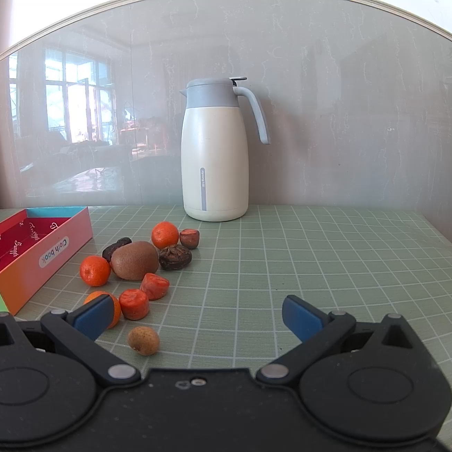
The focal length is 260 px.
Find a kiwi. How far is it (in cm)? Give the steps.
Location: (134, 259)
Endpoints: (112, 269), (157, 254)
Apparent span = sqrt((157 - 112)^2 + (269 - 254)^2) = 47 px
Actual span: about 5.6 cm
Distance from the camera = focal length * actual span / apparent span = 260 * 5.6 / 47 = 31.0 cm
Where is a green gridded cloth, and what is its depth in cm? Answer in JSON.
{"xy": [370, 264], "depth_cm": 30.4}
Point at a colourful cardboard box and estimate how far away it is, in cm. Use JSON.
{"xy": [28, 236], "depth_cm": 44.1}
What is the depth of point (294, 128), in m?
0.49
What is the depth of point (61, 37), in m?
0.46
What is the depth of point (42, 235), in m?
0.44
